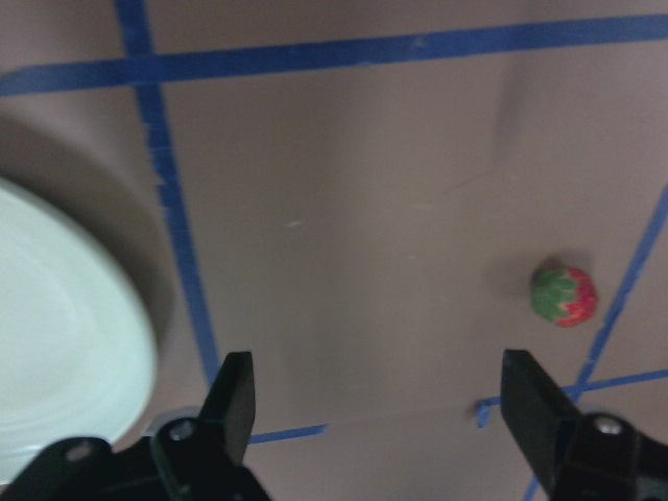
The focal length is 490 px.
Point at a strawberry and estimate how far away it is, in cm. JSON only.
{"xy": [565, 297], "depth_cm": 24.3}
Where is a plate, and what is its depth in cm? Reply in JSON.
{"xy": [77, 347], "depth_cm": 23.4}
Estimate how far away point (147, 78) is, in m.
0.173
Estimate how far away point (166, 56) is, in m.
0.170
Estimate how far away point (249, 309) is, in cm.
24.5
